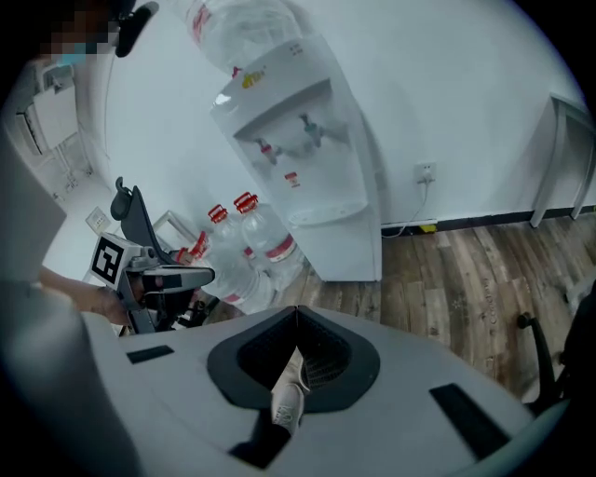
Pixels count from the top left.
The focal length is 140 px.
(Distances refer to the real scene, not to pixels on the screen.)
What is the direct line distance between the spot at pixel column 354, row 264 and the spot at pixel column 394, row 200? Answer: They're about 35 centimetres apart.
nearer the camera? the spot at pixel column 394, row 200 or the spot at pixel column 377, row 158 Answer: It's the spot at pixel column 377, row 158.
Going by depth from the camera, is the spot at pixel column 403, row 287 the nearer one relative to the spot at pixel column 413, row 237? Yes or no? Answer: Yes
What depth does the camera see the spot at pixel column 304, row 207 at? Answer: Its depth is about 41 centimetres.
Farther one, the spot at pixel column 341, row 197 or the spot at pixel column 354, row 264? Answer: That's the spot at pixel column 354, row 264.
